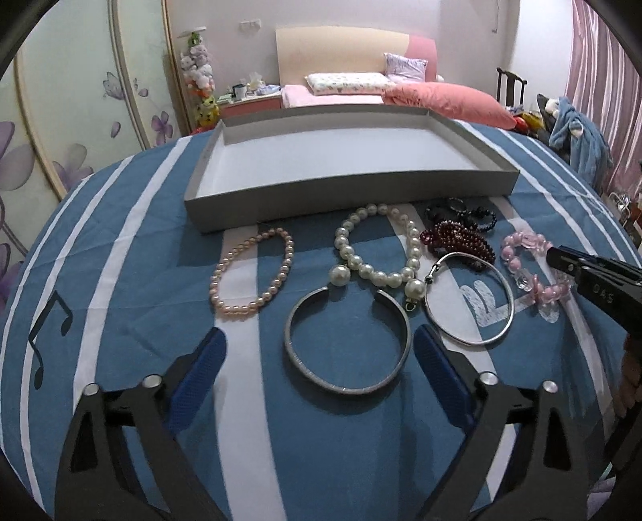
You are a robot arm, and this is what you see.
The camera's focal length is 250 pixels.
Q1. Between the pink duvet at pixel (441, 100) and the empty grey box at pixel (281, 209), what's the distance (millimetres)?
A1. 1235

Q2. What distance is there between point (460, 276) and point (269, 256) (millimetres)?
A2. 133

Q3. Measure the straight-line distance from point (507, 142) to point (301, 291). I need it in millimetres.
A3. 502

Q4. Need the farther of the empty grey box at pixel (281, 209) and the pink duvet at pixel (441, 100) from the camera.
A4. pink duvet

